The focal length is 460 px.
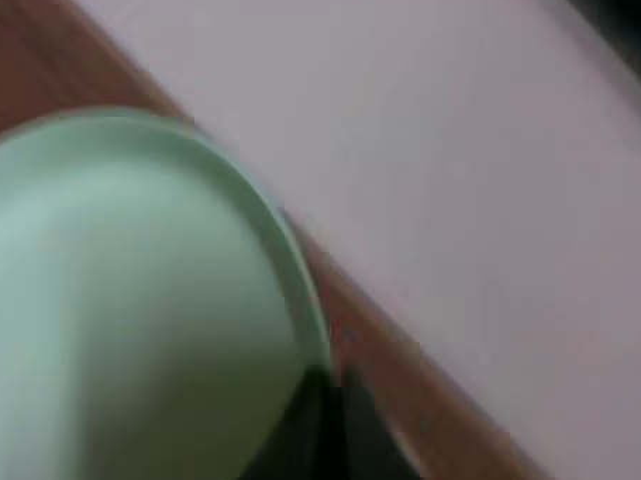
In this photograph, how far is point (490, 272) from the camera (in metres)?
0.520

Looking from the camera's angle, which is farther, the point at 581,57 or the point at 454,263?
the point at 454,263

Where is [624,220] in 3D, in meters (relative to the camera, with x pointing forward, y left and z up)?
(0.446, -0.302, 0.019)

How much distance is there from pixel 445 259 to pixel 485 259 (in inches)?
1.74

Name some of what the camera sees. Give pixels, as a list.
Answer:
- glossy round plate (90,306)

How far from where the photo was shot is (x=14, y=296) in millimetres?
148

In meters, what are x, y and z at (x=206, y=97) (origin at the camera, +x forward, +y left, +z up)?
(0.555, 0.139, 0.173)

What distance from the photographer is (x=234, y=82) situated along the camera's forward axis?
532 millimetres

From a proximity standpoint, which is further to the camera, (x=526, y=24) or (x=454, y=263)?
(x=454, y=263)

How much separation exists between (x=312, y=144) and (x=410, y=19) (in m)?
0.170

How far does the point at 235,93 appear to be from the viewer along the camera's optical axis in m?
0.538

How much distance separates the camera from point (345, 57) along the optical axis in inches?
18.61

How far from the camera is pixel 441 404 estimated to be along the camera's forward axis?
0.541m

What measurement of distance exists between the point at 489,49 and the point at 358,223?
0.235 meters

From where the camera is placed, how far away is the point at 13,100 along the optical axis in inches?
16.64

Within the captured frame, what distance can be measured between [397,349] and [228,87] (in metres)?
0.371

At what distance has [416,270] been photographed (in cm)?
55.7
